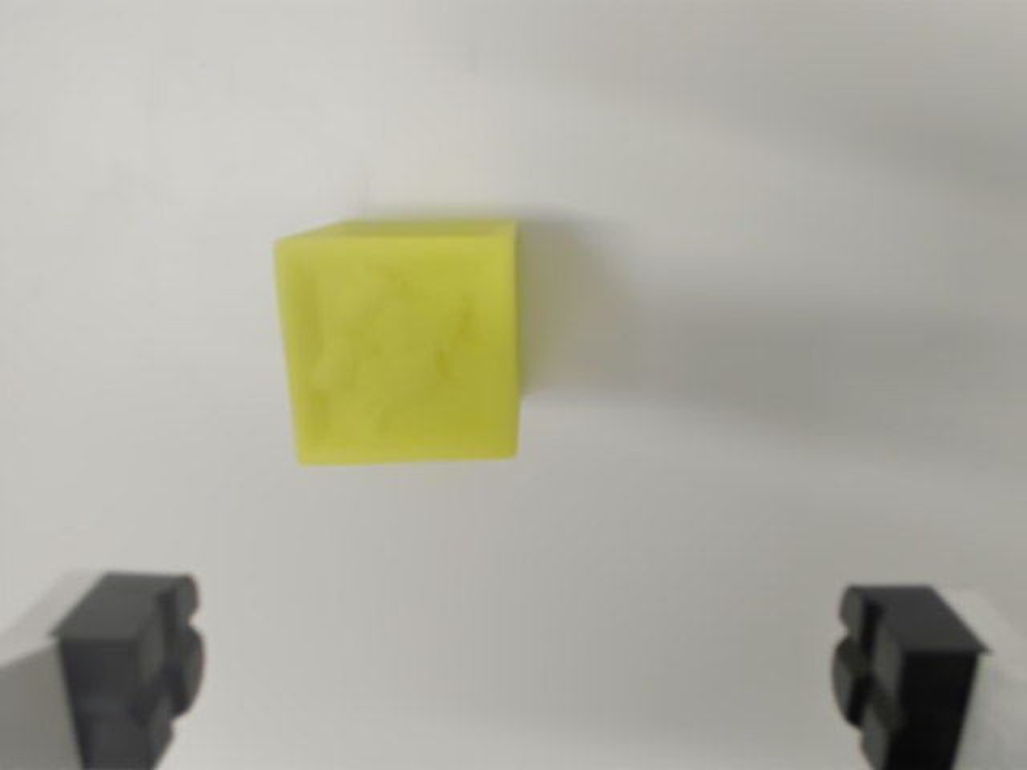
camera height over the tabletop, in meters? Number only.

0.237

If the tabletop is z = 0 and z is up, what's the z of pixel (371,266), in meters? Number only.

0.050

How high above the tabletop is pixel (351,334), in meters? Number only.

0.051

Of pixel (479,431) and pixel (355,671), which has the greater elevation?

pixel (479,431)

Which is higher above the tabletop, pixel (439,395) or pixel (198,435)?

pixel (439,395)

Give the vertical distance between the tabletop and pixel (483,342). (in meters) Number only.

0.052

